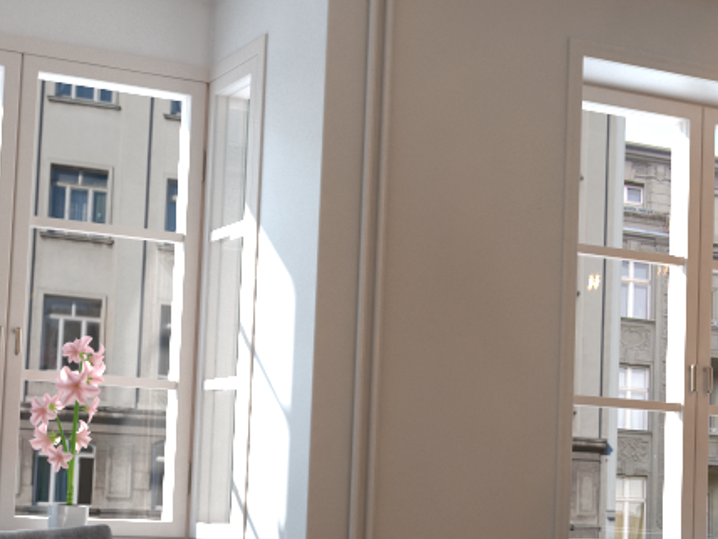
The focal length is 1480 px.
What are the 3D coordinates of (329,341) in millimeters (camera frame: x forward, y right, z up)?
(4490, -90, -219)

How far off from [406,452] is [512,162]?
40.1 inches

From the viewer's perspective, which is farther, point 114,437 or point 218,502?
point 114,437

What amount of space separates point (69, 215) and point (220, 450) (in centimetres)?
2727

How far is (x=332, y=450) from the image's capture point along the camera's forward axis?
445 cm

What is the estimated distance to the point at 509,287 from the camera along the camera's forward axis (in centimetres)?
482

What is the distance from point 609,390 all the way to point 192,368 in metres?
48.5

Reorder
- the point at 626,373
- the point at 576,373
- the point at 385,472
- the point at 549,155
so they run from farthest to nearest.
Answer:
1. the point at 626,373
2. the point at 576,373
3. the point at 549,155
4. the point at 385,472

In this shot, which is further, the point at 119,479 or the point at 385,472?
the point at 119,479

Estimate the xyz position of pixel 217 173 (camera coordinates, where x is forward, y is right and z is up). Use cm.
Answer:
(1836, -175, 117)

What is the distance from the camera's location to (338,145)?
458cm

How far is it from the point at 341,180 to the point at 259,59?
697 millimetres

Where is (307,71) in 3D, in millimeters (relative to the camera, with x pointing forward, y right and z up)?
(4703, -163, 617)

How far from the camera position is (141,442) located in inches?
2122

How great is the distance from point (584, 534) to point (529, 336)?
1893 inches

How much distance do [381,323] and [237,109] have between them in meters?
26.4

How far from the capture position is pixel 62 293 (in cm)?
5462

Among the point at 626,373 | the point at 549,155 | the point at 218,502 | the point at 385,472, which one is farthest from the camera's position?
the point at 626,373

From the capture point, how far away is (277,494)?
15.1ft

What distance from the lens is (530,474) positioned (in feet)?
15.7

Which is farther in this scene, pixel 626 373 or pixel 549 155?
pixel 626 373

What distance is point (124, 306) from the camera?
5477 cm

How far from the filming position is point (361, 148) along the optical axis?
182 inches
